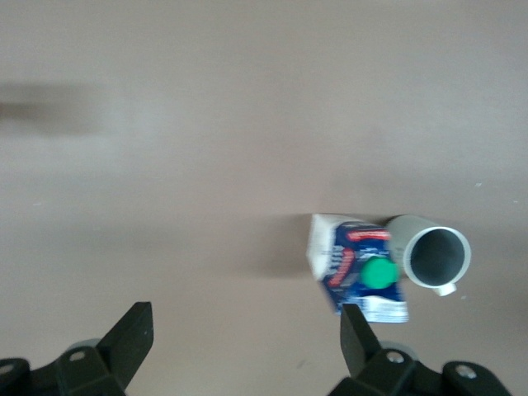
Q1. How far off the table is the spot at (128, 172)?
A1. ~0 centimeters

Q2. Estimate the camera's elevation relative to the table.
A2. ~49 centimeters

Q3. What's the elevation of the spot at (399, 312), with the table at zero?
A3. ~20 centimeters

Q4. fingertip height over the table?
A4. ~34 centimeters

